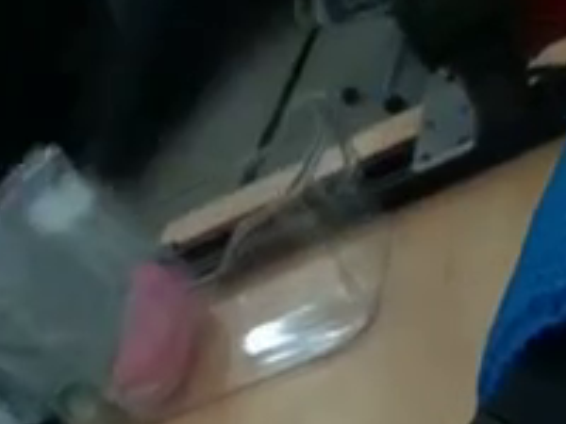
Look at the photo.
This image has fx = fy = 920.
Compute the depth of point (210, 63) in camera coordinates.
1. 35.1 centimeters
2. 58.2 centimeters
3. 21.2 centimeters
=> 3. 21.2 centimeters
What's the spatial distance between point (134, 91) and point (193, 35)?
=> 2.0 centimeters
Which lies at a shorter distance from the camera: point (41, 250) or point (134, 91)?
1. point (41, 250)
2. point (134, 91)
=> 2. point (134, 91)
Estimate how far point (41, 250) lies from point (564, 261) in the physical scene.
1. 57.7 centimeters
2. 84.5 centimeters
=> 1. 57.7 centimeters
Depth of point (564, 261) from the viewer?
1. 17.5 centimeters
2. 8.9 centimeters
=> 2. 8.9 centimeters
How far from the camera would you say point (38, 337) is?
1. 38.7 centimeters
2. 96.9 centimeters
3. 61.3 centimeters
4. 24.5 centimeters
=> 3. 61.3 centimeters
